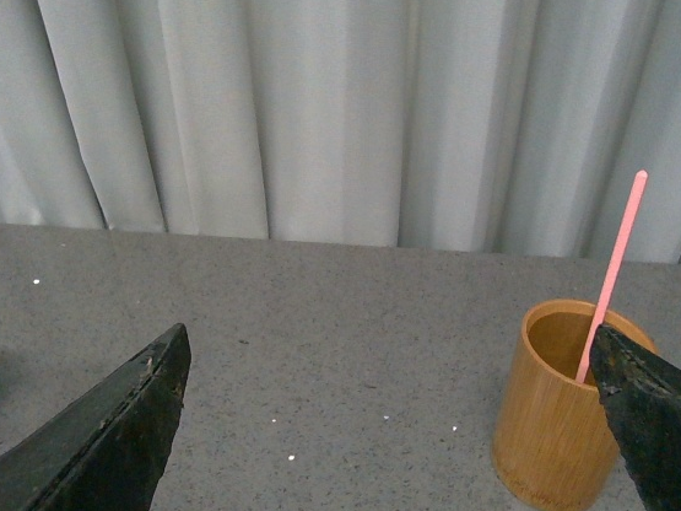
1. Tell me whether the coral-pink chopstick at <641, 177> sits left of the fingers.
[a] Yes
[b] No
[b]
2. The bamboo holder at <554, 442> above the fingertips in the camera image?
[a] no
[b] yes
[a]
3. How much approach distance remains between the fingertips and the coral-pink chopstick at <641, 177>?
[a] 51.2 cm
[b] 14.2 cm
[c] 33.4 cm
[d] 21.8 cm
[d]
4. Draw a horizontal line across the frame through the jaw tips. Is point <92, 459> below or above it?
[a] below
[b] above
[a]
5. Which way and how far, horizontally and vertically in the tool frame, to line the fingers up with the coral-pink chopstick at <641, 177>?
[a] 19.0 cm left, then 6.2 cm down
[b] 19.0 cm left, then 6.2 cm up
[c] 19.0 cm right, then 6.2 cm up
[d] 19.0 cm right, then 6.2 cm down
[d]
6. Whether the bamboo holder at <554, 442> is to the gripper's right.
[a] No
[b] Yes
[b]
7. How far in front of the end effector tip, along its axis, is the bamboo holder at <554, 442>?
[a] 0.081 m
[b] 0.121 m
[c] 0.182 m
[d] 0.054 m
[b]
